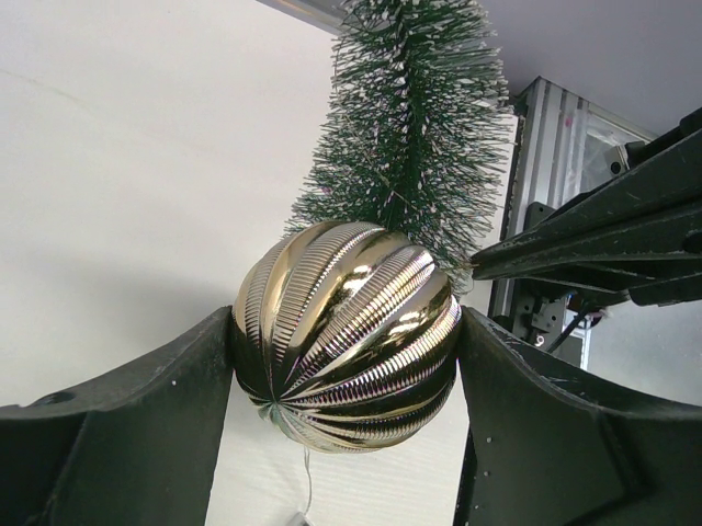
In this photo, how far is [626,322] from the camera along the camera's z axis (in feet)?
1.907

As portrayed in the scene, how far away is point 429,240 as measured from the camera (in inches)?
7.28

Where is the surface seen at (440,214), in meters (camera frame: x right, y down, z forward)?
(0.036, -0.022, 0.180)

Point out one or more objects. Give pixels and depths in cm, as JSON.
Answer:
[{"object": "ribbed gold ball ornament", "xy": [346, 330], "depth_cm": 11.7}]

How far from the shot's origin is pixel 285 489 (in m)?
0.410

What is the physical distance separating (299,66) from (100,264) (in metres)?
0.331

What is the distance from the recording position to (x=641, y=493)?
58mm

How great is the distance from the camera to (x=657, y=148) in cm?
18.4

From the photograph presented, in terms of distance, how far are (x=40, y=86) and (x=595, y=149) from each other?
28.49 inches

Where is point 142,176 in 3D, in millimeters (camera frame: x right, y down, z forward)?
(-223, -94, 446)

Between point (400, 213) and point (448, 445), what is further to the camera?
point (448, 445)

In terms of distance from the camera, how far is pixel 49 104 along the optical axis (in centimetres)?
43.8

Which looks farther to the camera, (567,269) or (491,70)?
(567,269)

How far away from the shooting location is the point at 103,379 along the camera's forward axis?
3.43 inches

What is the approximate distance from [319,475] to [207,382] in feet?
1.176

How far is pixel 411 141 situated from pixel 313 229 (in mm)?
64

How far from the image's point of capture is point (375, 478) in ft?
1.435

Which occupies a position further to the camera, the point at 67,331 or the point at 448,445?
the point at 448,445
